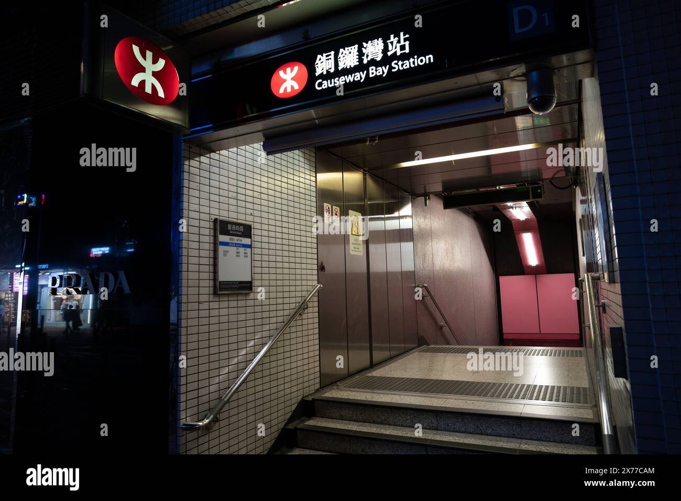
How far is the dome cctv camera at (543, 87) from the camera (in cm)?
204.9
